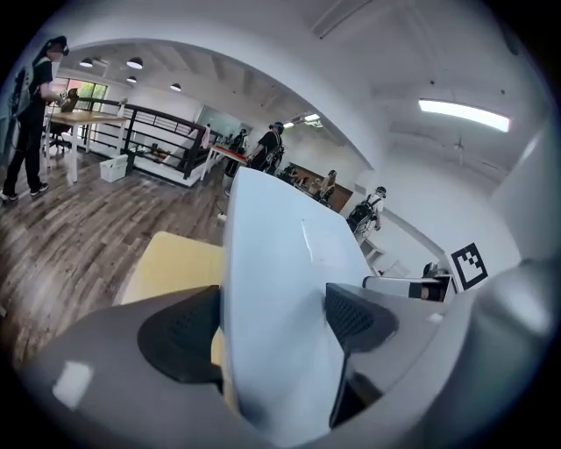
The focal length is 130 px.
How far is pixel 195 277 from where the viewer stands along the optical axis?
0.831 ft

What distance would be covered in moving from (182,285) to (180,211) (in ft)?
5.30

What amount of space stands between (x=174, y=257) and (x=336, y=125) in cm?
297.6

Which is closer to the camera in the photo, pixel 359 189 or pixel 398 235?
pixel 398 235

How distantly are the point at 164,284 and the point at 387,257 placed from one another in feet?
11.38

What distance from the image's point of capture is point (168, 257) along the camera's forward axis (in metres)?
0.25

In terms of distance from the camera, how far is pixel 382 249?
96.92 inches

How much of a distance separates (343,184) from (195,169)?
4287mm

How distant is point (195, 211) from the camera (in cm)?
160.9

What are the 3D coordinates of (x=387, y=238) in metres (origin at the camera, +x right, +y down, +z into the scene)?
(2.483, 0.360, 2.480)

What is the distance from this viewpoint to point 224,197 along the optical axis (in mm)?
2411

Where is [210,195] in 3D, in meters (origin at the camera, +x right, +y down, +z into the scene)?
(-1.194, -0.489, 2.214)

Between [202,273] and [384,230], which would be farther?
[384,230]

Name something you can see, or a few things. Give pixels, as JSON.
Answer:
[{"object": "folder", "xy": [280, 289]}]

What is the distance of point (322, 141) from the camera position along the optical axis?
5346 millimetres

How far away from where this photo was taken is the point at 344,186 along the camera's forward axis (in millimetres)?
3974

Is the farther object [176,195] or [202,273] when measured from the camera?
[176,195]

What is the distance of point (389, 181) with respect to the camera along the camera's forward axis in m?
2.56
